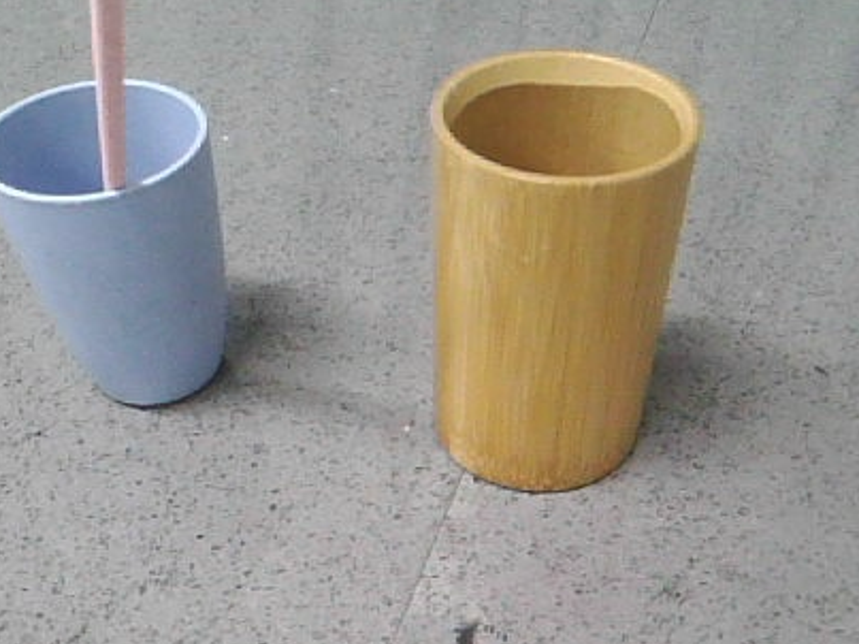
<question>Wedging a spacer between the cylinder at (563, 267) and the cup, should it be placed just left or right of the cylinder at (563, 267) in the image?</question>
<answer>left</answer>
<question>If the cylinder at (563, 267) were packed so it is in the same image column as the cup, would that mean pushing it right?</question>
<answer>no</answer>
